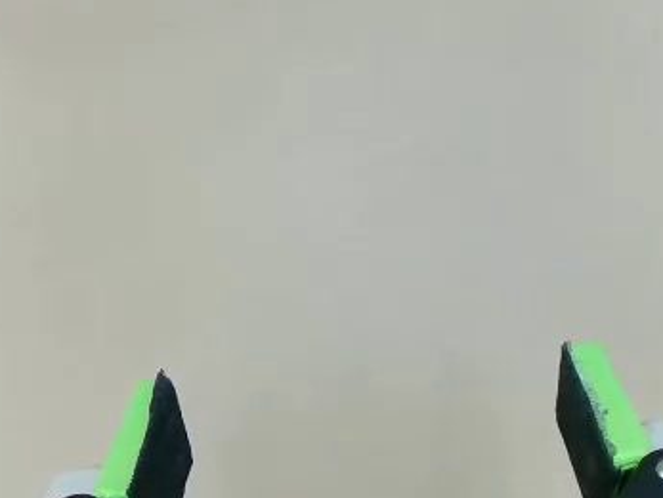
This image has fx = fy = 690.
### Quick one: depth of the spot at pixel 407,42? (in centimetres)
approximately 41.1 centimetres

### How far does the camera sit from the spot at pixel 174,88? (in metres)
approximately 0.413 metres

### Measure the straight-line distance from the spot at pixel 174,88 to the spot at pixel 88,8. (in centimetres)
approximately 8.9 centimetres

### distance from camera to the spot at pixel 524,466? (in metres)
approximately 0.379 metres

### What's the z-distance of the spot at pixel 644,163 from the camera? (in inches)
approximately 15.6 inches

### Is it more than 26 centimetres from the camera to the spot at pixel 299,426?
yes

